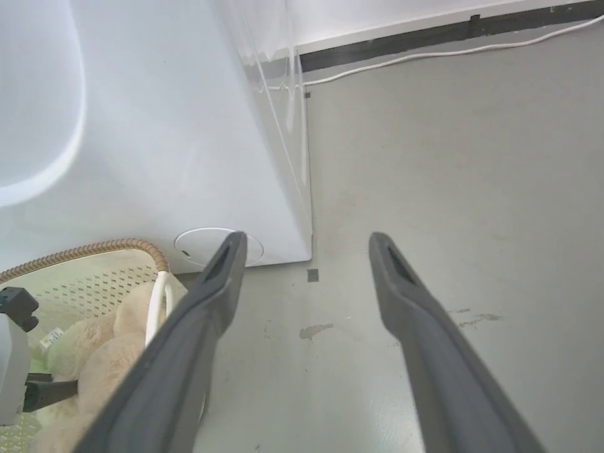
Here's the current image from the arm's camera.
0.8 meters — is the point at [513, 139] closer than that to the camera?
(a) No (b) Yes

b

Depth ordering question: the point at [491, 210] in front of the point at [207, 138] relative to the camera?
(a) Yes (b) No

b

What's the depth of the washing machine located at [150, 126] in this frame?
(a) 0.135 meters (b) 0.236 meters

b

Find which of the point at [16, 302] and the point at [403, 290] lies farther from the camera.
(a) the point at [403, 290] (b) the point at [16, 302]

b

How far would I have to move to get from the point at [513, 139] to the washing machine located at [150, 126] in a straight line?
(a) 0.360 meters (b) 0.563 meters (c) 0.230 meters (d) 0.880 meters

b

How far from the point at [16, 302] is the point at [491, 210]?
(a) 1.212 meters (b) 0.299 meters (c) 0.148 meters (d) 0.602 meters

d

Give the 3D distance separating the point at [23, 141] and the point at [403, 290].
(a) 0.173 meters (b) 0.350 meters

b

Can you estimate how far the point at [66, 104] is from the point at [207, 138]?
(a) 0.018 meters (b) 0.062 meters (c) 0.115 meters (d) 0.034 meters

c

